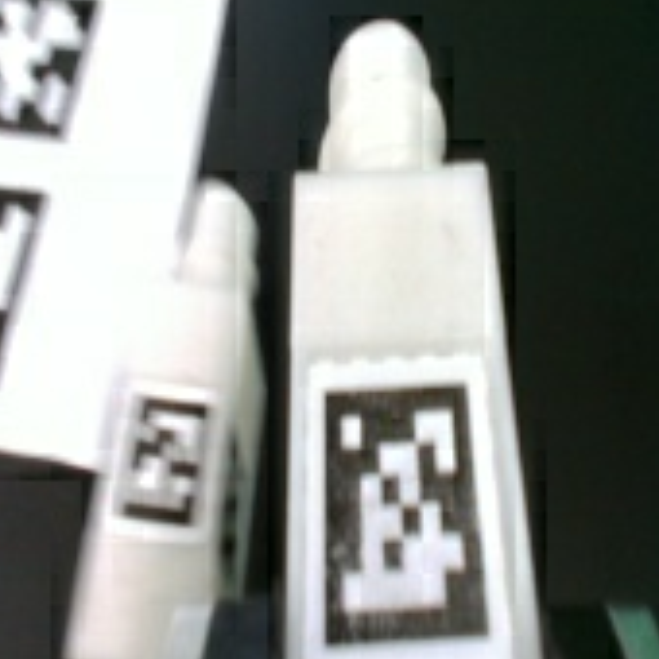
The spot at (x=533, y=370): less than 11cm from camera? no
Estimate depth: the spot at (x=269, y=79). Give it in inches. 9.7in
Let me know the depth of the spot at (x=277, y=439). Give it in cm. 19.3cm
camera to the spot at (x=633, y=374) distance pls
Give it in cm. 19.4cm
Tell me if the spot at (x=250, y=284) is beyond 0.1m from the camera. yes
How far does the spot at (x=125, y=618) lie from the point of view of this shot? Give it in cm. 14.6cm
